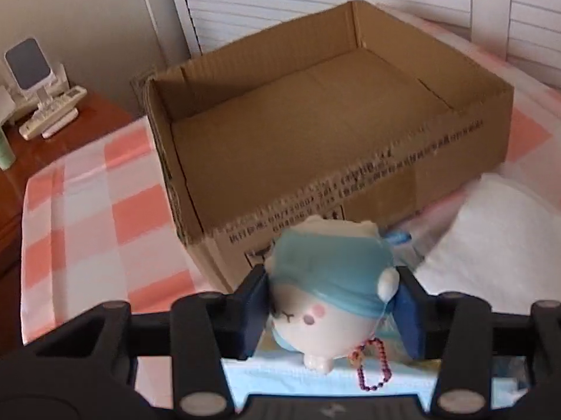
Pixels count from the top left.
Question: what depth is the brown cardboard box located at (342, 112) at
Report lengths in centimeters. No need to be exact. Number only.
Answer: 42

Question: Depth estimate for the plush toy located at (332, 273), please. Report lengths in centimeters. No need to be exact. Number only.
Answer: 12

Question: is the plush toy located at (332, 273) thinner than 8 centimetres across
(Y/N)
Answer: Y

